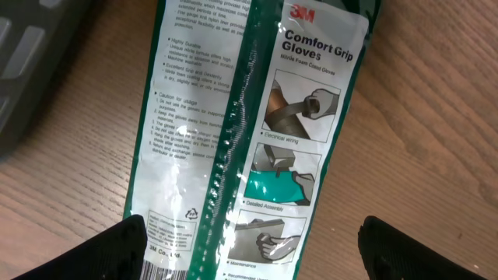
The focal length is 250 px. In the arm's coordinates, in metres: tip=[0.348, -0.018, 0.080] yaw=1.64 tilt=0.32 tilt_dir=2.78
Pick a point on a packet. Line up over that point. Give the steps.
Packet: pixel (254, 62)
Where the gripper would land: (234, 173)
Offset right in the image ≈ 0.012 m
Offset up in the image ≈ 0.070 m
Image right, in the arm's axes = (cos(yaw), sin(yaw)) = (cos(1.64), sin(1.64)) = (-0.069, 0.998)
Image up, in the arm's axes = (-sin(yaw), cos(yaw)) = (-0.998, -0.069)
Move = offset right × image right + offset up × image up = 0.012 × (-0.069, 0.998) + 0.070 × (-0.998, -0.069) = (-0.071, 0.007) m
New position = tip + move = (0.348, -0.018) + (-0.071, 0.007) = (0.277, -0.011) m
Distance to move = √((-0.071)² + 0.007²) = 0.071 m
Lined up to begin with (within 0.02 m)? 0.071 ≥ 0.02, so no
